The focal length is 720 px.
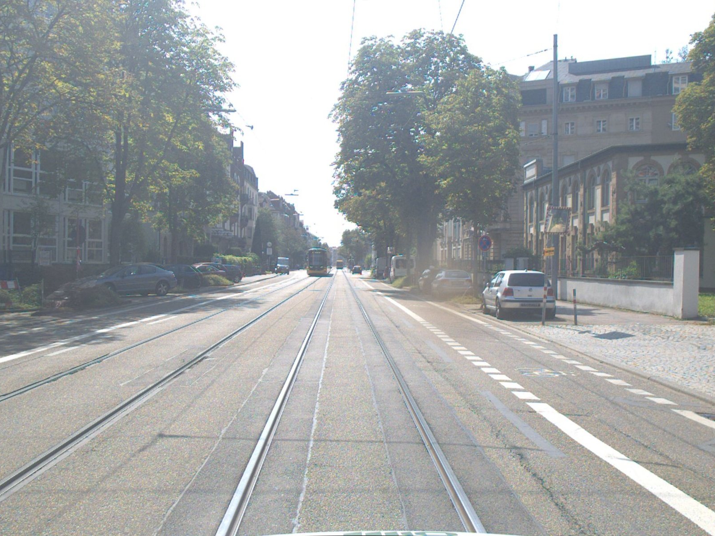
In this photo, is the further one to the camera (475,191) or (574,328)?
(475,191)

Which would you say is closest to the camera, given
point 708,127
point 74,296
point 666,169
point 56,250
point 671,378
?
point 671,378

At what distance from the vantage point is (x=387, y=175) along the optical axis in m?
50.6

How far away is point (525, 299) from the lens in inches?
840

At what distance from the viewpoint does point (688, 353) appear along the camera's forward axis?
45.1ft

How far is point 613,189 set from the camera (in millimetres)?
41350

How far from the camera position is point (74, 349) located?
12.7 m

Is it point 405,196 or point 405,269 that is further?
point 405,269

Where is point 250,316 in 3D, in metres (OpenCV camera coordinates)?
(-3.06, 1.31, 20.51)

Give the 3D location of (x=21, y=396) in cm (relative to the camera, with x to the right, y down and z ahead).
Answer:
(-374, 137, 806)

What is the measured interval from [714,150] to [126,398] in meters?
30.5

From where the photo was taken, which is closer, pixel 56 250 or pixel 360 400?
pixel 360 400

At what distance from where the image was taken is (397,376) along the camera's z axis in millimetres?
9845

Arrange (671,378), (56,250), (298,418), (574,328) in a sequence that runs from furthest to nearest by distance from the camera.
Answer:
(56,250)
(574,328)
(671,378)
(298,418)

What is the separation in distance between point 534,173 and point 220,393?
52.5 meters

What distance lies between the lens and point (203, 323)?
18.0 metres

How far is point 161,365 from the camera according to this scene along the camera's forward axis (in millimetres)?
10601

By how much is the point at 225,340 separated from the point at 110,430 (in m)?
7.39

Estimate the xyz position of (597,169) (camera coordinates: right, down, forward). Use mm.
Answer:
(14755, -5731, 44202)

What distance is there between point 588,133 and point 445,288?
39.4m

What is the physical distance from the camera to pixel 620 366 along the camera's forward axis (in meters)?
12.3

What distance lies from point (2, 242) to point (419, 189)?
985 inches

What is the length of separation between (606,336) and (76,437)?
13.4m
